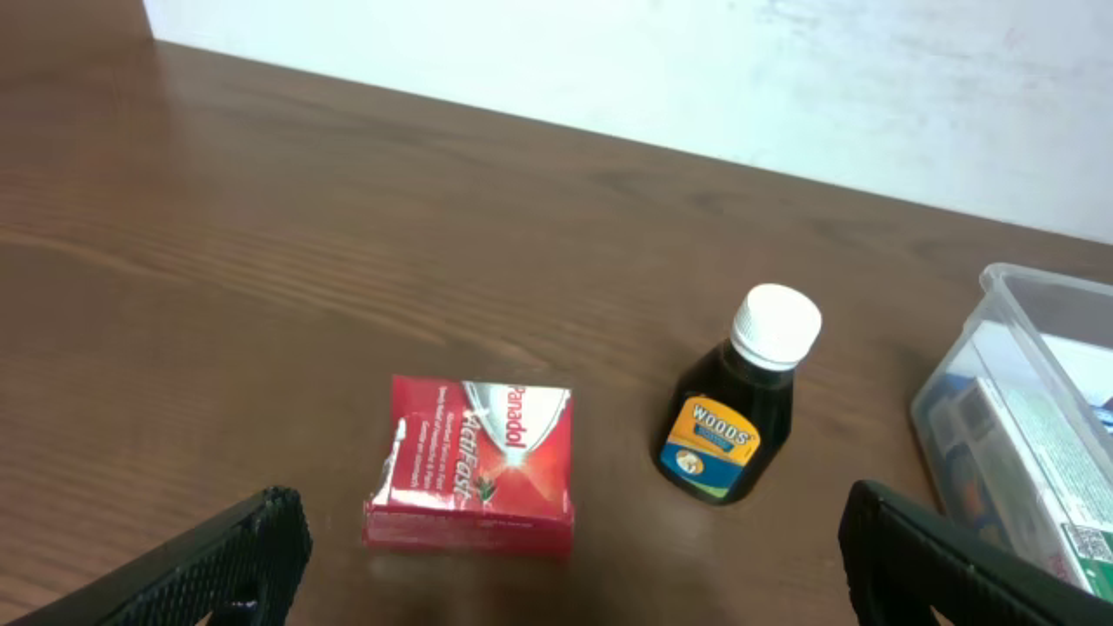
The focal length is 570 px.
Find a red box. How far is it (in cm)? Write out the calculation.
Position in the image: (477, 468)
Edge pixels: (386, 461), (568, 470)
Span in the image = sqrt((568 - 386)**2 + (470 - 461)**2) = 182 px
Actual span ~ 7.6 cm
Depth = focal length * actual span / span in the image = 570 * 7.6 / 182 = 23.8 cm
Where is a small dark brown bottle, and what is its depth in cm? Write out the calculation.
Position in the image: (727, 426)
Edge pixels: (699, 360), (789, 426)
Span in the image = sqrt((789 - 699)**2 + (426 - 360)**2) = 112 px
Actual span ~ 4.7 cm
Depth = focal length * actual span / span in the image = 570 * 4.7 / 112 = 23.9 cm
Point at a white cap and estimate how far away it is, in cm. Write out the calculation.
Position in the image: (778, 320)
Edge pixels: (754, 364), (795, 291)
Span in the image = sqrt((795 - 754)**2 + (364 - 291)**2) = 84 px
Actual span ~ 3.3 cm
Depth = focal length * actual span / span in the image = 570 * 3.3 / 84 = 22.4 cm
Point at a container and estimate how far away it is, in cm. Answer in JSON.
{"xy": [1014, 399], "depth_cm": 27.6}
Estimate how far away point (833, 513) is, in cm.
28.5
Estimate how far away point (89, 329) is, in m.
0.303
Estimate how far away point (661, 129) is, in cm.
58.0
